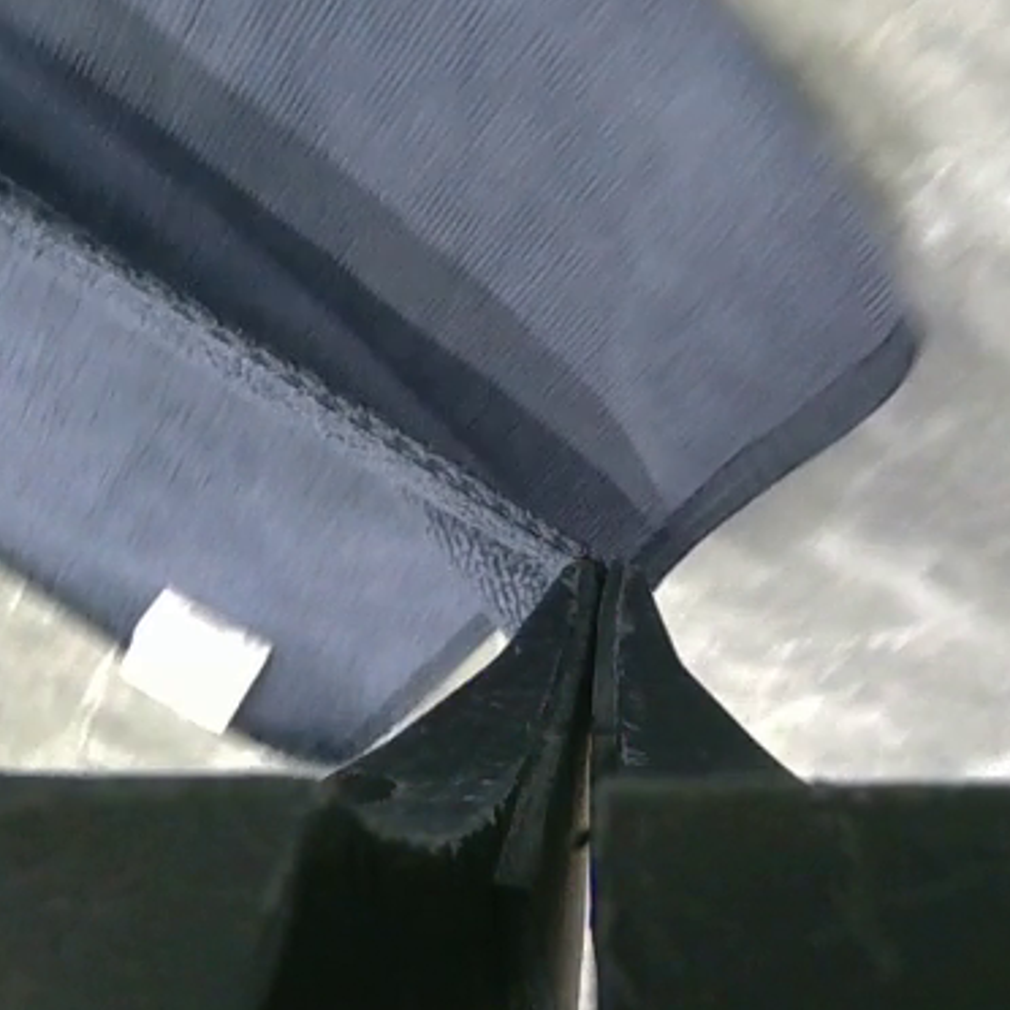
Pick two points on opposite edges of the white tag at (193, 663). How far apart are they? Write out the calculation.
Actual span ≈ 2.7 cm
Edge pixels: (136, 630), (247, 694)
Span in pixels = √((247 − 136)² + (694 − 630)²) = 128 px
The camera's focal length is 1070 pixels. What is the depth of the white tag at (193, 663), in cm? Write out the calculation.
Distance from the camera = focal length × actual span / span in pixels = 1070 × 2.7 / 128 = 22.6 cm
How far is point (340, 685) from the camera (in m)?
0.231
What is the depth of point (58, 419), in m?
0.190
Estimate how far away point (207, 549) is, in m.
0.208
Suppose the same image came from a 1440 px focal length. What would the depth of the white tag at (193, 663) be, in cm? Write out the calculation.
Distance from the camera = focal length × actual span / span in pixels = 1440 × 2.7 / 128 = 30.4 cm
